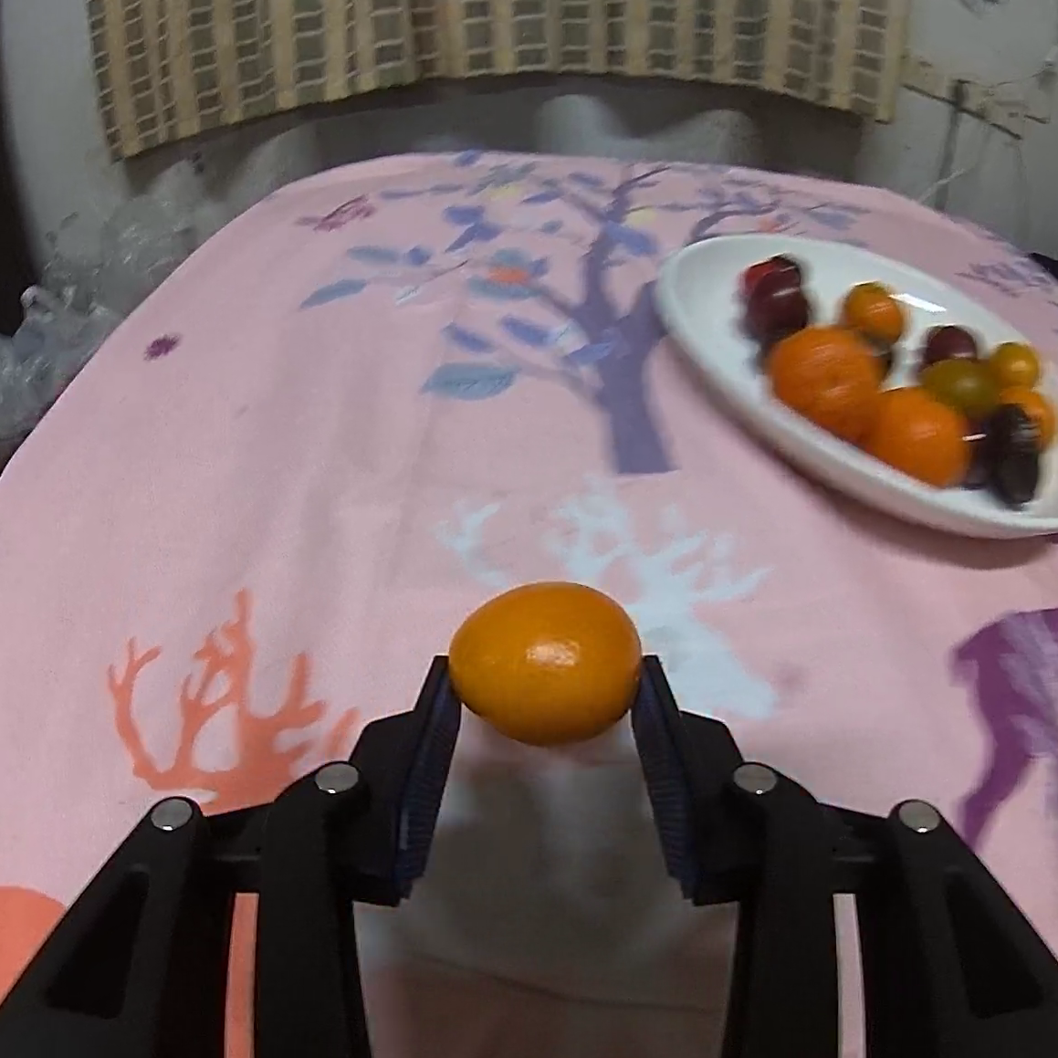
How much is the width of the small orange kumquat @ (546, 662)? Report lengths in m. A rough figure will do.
About 0.04 meters.
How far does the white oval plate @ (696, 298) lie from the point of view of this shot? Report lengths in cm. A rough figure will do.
About 27 centimeters.
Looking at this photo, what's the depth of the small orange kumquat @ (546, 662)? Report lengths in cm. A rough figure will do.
About 10 centimeters.
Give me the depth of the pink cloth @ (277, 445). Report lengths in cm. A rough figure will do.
About 21 centimeters.
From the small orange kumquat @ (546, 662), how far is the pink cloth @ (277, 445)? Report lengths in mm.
About 170 millimeters.
